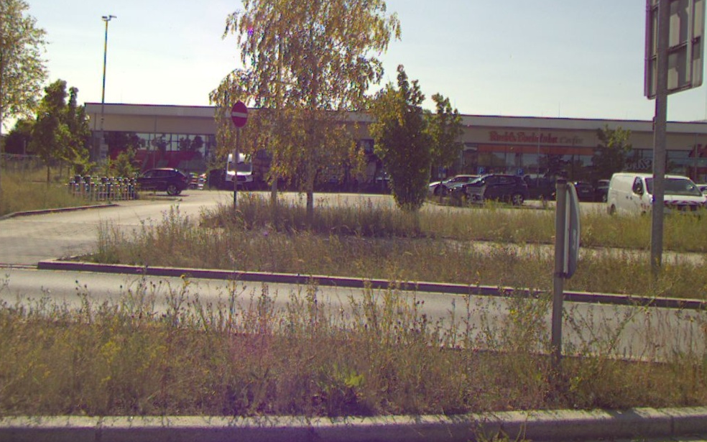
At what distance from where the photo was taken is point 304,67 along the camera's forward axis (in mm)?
16539

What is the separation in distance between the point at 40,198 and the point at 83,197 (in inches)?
89.4

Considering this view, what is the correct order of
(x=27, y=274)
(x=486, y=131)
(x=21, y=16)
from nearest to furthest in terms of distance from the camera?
(x=27, y=274) → (x=21, y=16) → (x=486, y=131)

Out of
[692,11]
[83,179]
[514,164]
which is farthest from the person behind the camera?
[514,164]

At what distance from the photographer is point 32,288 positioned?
7.54 meters

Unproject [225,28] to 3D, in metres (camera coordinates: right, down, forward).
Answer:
(-3.40, -4.90, 18.16)

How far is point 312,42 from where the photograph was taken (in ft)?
54.9

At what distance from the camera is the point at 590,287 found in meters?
9.52

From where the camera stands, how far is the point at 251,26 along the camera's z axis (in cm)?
1857

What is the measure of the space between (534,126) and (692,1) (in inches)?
2223

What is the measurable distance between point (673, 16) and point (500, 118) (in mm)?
50397

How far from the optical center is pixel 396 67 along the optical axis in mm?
23149

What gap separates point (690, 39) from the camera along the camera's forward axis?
10096 mm

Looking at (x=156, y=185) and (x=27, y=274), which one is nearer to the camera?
(x=27, y=274)

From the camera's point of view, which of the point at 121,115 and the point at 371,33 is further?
the point at 121,115

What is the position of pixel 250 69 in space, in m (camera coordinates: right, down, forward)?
(-2.62, -3.69, 17.55)

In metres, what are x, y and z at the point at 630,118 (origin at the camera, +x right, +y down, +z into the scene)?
(22.52, -8.19, 61.32)

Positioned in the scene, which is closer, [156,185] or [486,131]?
[156,185]

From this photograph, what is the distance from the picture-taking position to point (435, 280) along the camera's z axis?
9.49m

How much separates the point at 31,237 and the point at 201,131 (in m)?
51.3

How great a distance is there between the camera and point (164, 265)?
949 centimetres

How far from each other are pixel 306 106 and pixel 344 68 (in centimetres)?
159

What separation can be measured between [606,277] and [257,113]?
9.70m
